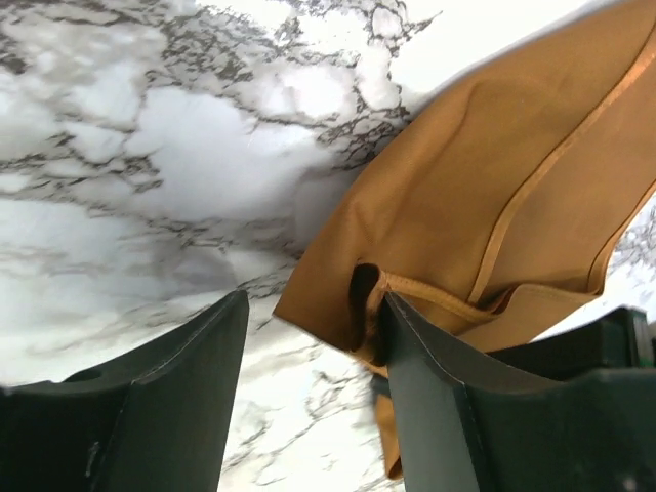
Prompt: I want to know how far point (577, 375) is from the camera.
[A] 11 cm
[B] 17 cm
Response: B

Prompt: I want to know how far point (391, 302) is from the camera.
[A] 13 cm
[B] 7 cm
Response: A

Prompt: I want to know how far point (245, 467) is from the camera.
[A] 12 cm
[B] 24 cm
Response: B

Prompt: I want to know how far point (306, 341) is from the camera.
[A] 20 cm
[B] 36 cm
Response: A

Prompt: I want to know how far point (324, 205) is from the camera.
[A] 11 cm
[B] 23 cm
[C] 7 cm
[D] 16 cm
Response: D

Prompt: I want to know how far point (631, 93) is from the camera.
[A] 9 cm
[B] 21 cm
Response: B

Prompt: Determine whether point (191, 361) is located at a distance greater than 4.6 cm from the camera.
[A] No
[B] Yes
Response: B

Prompt: Distance between point (191, 361) and point (306, 341) please
[A] 6 cm
[B] 11 cm
[C] 3 cm
Response: B

